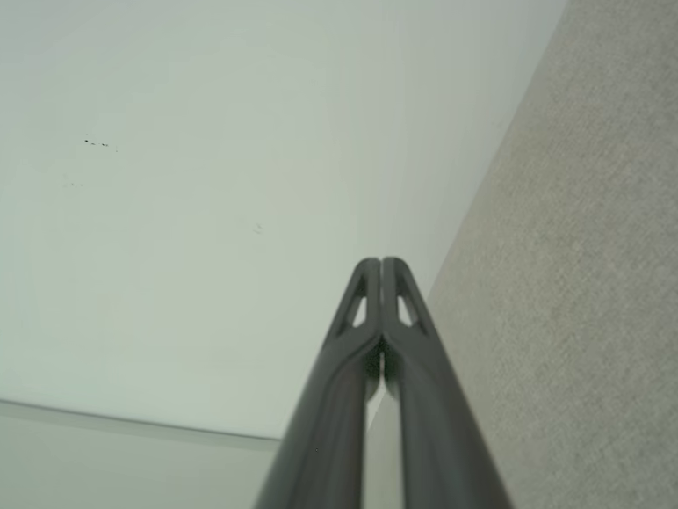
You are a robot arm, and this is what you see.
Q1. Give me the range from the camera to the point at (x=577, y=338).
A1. 8.5 in

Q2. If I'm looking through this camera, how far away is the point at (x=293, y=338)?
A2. 34.2 in

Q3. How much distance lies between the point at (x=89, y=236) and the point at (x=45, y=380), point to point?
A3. 17.5 in

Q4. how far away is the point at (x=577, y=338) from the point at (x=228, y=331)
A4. 29.2 in

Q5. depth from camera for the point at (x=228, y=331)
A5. 34.1 in

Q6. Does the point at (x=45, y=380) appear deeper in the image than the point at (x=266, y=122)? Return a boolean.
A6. True

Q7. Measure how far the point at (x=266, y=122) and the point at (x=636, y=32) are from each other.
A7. 18.9 in

